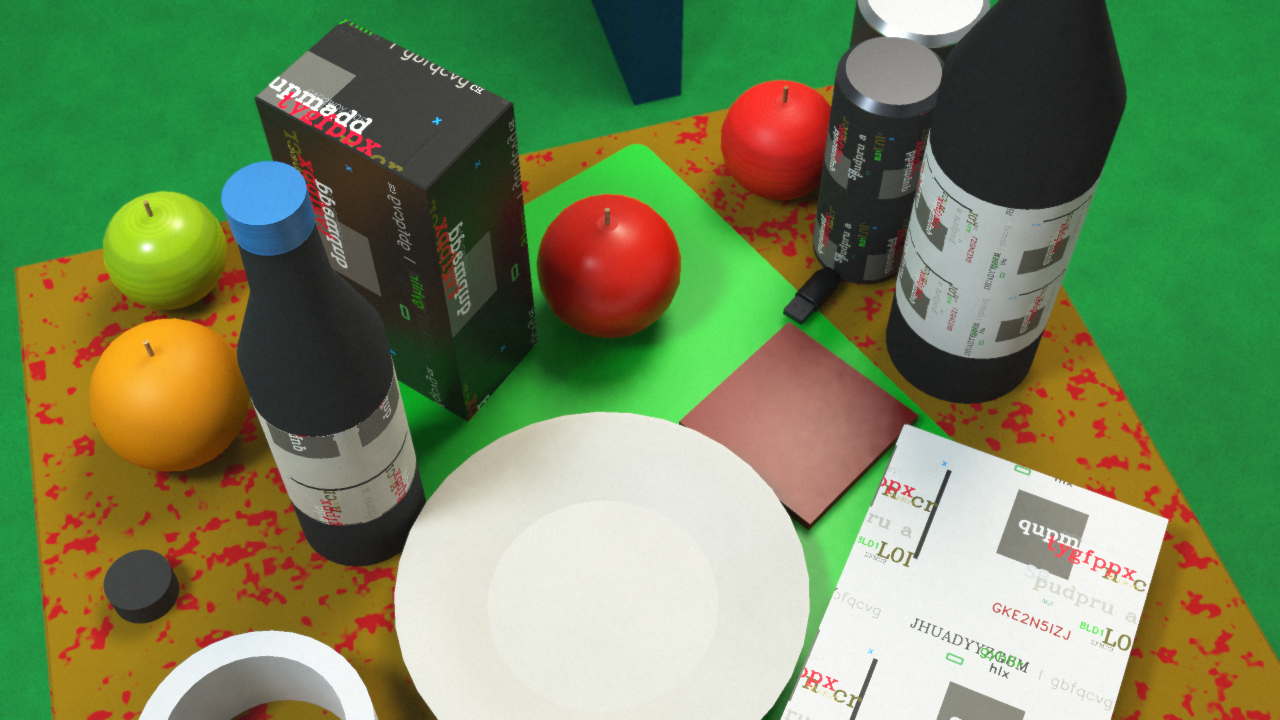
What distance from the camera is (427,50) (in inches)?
87.62

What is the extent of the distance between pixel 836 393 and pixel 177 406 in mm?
316

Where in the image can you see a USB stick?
(812, 295)

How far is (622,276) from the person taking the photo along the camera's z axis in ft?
2.423

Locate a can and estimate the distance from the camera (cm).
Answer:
(874, 156), 72.5 cm

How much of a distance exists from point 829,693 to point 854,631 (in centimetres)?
3.2

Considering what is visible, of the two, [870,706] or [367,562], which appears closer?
[870,706]

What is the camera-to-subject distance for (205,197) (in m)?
2.066

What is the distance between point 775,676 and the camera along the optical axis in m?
0.663

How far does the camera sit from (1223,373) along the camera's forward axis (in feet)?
6.217

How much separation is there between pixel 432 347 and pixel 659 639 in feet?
0.567

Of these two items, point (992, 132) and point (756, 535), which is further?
point (756, 535)

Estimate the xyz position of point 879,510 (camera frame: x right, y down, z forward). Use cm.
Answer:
(11.1, 7.0, 70.5)

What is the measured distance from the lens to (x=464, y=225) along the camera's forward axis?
2.159 ft

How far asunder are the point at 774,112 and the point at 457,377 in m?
0.222

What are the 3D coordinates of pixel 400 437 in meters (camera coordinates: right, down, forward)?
(-0.104, 0.034, 0.662)

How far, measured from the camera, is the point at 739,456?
2.429 feet

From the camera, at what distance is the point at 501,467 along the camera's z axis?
726 millimetres

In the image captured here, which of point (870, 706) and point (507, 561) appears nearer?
point (870, 706)
